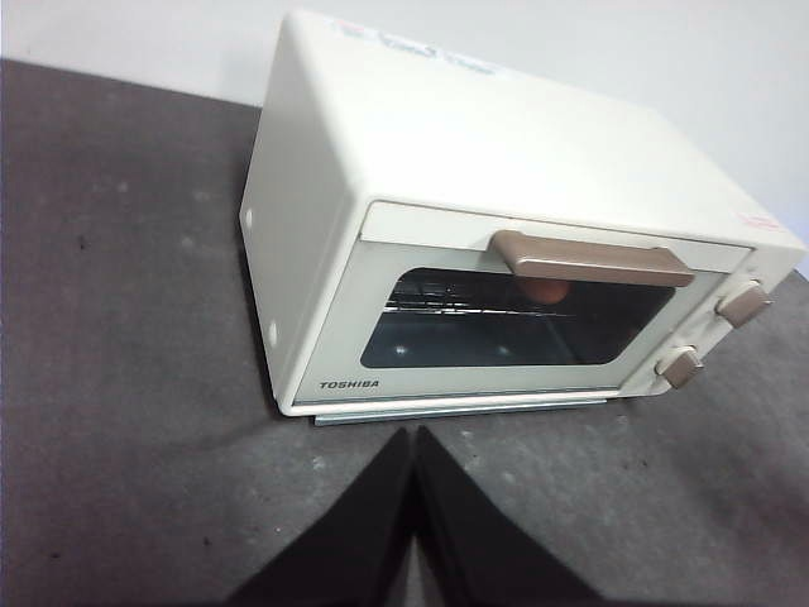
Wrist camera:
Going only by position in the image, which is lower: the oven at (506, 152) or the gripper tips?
the gripper tips

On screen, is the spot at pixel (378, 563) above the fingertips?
no

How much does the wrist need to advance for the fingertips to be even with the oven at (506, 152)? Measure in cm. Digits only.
24.6

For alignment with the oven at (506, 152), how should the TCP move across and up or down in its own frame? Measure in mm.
right: 54; up: 36

